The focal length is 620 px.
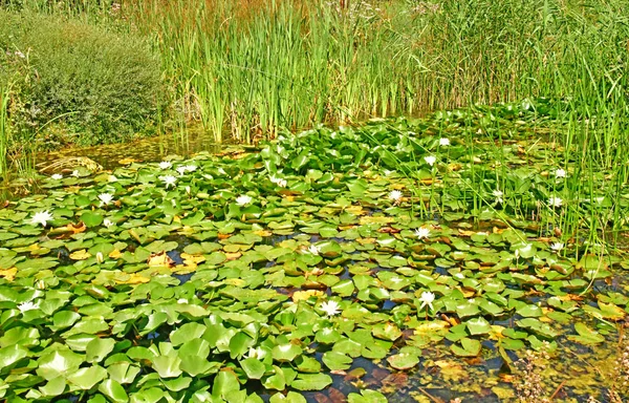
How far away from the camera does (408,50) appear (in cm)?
659

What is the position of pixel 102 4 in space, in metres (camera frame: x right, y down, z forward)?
(-2.39, -2.21, 6.98)

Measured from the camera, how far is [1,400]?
203cm

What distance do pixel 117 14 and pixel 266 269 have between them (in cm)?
511

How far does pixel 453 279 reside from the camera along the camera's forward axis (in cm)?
286

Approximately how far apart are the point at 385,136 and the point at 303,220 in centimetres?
162

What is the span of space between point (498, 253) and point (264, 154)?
195 cm

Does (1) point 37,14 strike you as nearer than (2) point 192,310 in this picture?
No

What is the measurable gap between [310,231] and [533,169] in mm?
1774

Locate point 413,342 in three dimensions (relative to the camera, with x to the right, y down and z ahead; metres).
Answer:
(0.38, 0.55, 2.40)

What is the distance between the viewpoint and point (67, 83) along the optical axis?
5090mm

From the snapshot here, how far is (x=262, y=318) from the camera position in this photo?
2445 millimetres

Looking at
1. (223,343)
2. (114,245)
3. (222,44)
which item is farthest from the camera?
(222,44)

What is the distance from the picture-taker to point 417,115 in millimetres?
6547

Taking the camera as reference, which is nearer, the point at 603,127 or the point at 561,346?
the point at 561,346

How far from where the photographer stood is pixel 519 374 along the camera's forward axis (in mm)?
2225

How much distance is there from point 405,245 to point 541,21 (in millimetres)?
3597

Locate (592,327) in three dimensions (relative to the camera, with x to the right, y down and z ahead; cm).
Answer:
(112, 51, 250)

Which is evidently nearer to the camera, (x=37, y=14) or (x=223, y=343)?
(x=223, y=343)

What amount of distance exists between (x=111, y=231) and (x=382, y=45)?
4.19 metres

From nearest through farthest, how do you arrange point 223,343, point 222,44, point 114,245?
point 223,343 → point 114,245 → point 222,44

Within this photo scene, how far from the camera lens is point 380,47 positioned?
22.0 feet

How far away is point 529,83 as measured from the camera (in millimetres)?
6230
